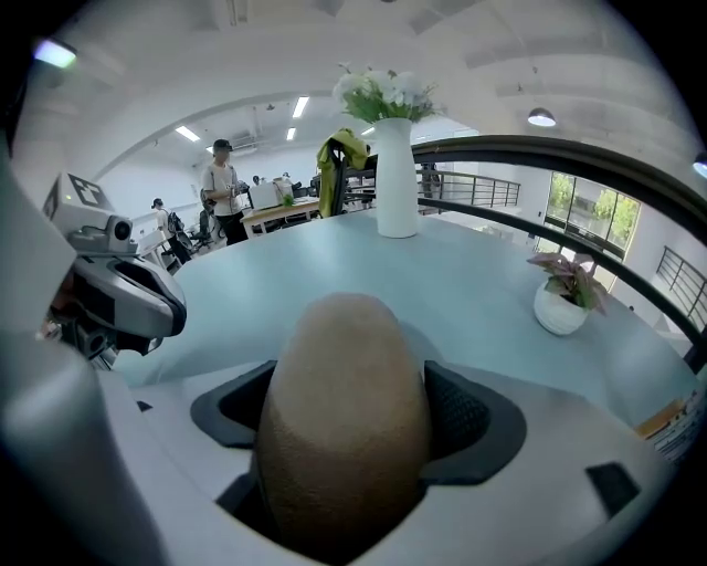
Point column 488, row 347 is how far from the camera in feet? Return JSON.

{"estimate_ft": 0.4}

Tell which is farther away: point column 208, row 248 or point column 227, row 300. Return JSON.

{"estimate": "point column 208, row 248"}

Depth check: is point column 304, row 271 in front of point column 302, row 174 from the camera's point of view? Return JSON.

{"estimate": true}

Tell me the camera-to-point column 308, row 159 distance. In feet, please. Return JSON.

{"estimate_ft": 12.9}

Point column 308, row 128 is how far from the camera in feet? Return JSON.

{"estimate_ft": 11.5}

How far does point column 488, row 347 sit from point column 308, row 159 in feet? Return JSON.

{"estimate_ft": 17.2}

